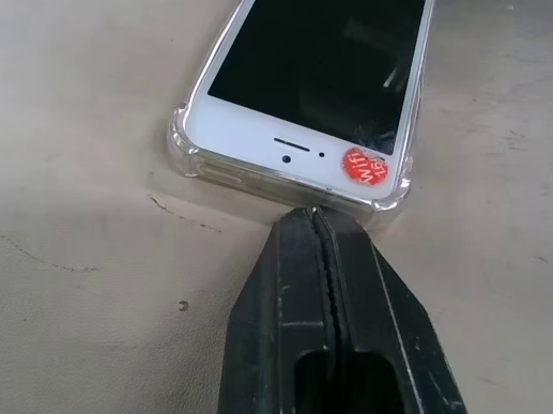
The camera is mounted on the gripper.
Query: How far away does the white smartphone at (321, 48) sit from the point where this was shot?
Result: 11.9 cm
Query: Camera distance of the surface at (475, 411)?
Result: 8.2 cm
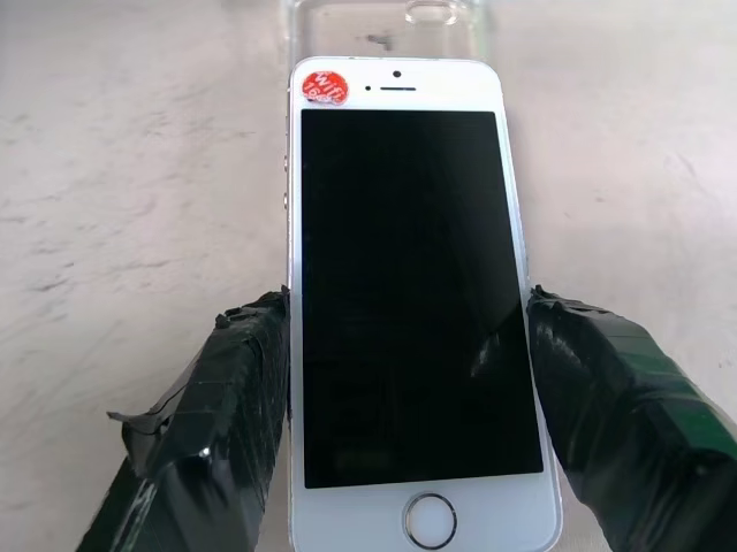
Query: How far away does the white smartphone at (409, 289) sit from the point where this was shot?
Result: 10.2 cm
Query: Camera distance of the surface at (46, 219)?
Result: 11.3 cm
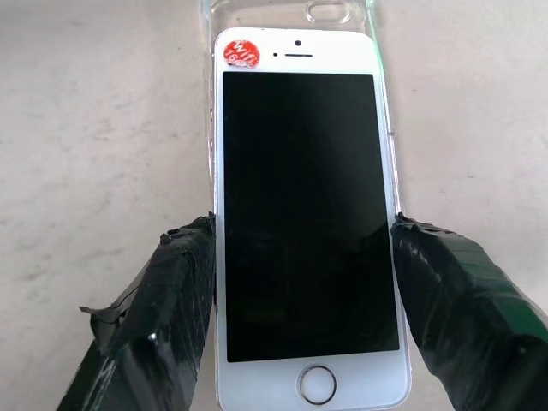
Query: How far away does the surface at (203, 72) sit from the point where this was shot?
Result: 11.2 cm
Query: Camera distance of the surface at (216, 45)?
Result: 11.0 cm
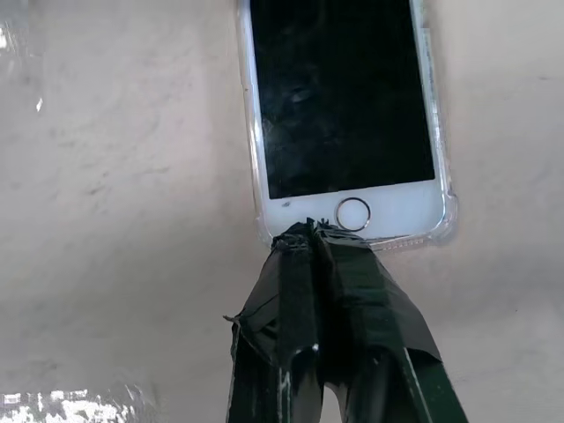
Query: How far away does the surface at (475, 55) sit from the point where this was shot?
Result: 10.1 cm
Query: Camera distance of the surface at (293, 161)?
Result: 10.5 cm
